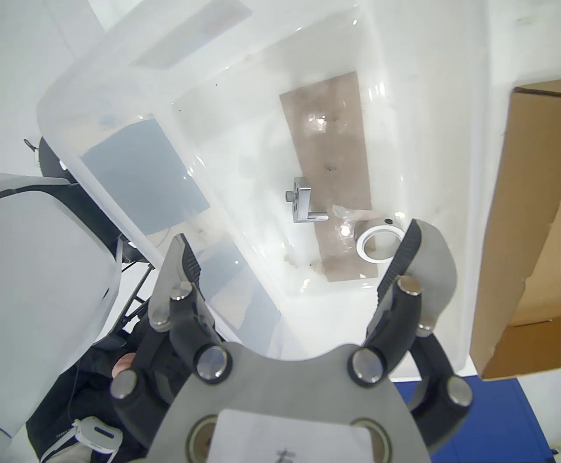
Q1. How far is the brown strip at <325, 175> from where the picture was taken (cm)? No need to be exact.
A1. 19 cm

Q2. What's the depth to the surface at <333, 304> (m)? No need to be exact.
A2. 0.29 m

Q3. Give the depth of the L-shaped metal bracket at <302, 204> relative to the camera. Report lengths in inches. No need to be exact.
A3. 7 in

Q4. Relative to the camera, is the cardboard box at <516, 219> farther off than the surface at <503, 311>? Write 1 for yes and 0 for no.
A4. 0

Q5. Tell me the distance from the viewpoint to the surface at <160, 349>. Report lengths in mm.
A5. 76 mm

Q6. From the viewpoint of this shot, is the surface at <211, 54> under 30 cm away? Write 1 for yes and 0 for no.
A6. 1

